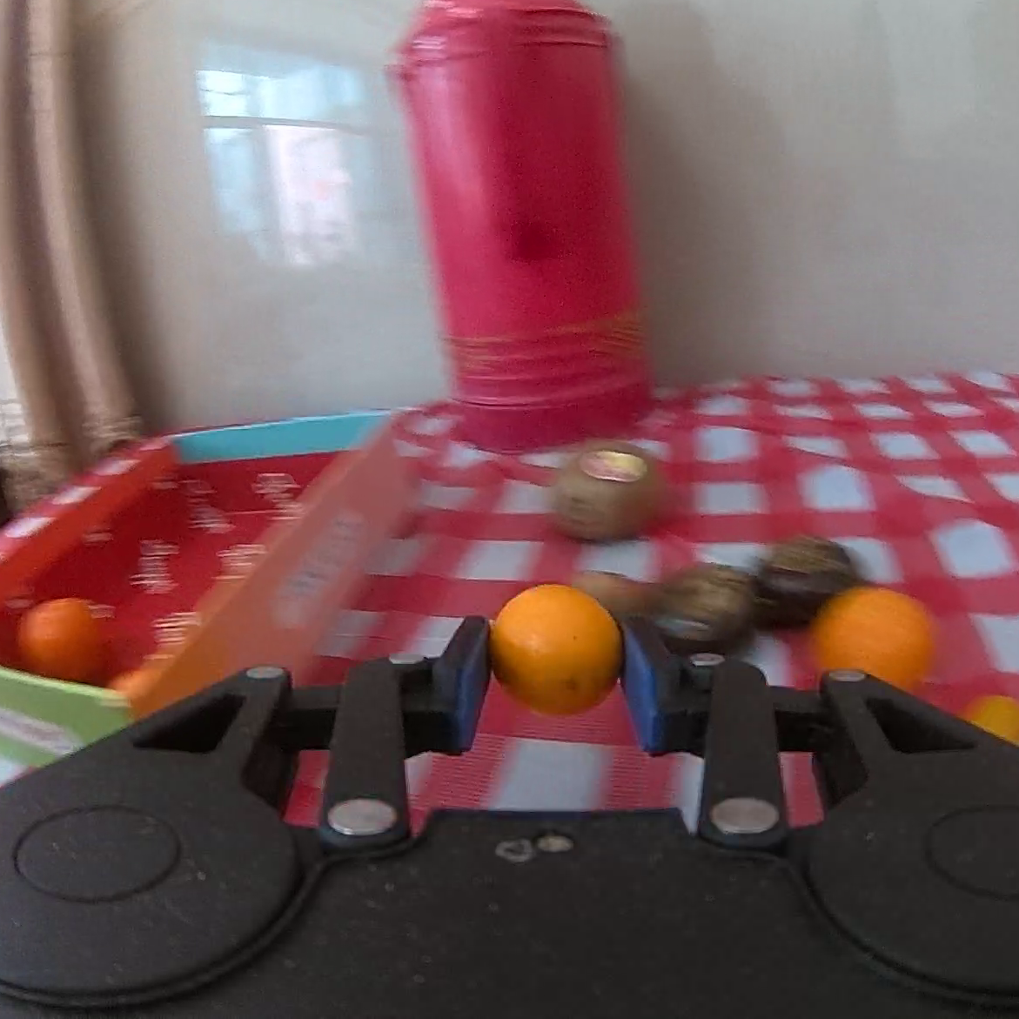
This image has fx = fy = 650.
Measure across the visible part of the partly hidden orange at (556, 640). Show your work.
Actual size ≈ 2.6 cm
Edges: (556, 585), (556, 714)
Size in pixels = 714 - 585 = 129 px
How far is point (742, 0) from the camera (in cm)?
39.6
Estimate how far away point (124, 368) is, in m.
0.657
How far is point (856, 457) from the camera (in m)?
0.343
